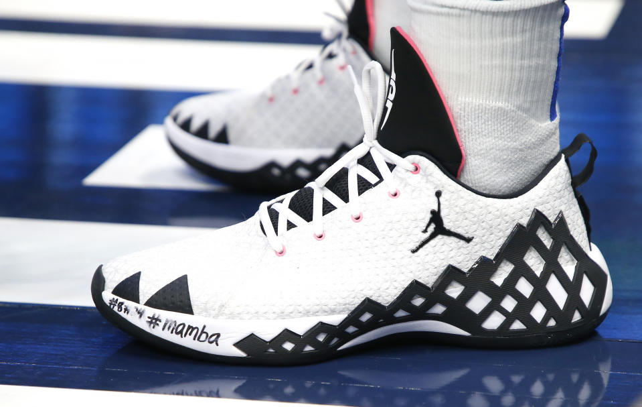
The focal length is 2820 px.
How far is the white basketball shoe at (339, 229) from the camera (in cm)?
170.0
